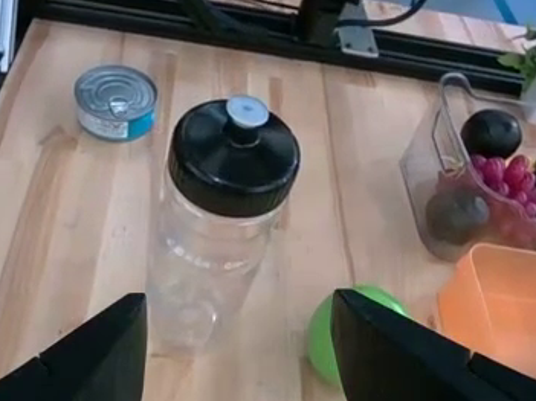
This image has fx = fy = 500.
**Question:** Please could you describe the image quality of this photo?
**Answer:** Slightly soft and blurry, but adequately lit.

**Question:** Would the tool's pointing direction hit within 10 millimetres of the spot located at (x=229, y=224)?
**Answer:** No

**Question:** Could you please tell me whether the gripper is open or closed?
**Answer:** The gripper is open, with a gap between its two black fingers.

**Question:** Quick check: fingertips to the spot located at (x=229, y=224), along the approach axis, how far, in mm? Just the number.
**Answer:** 146

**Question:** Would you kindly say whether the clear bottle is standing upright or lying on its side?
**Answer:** The clear bottle is standing upright.

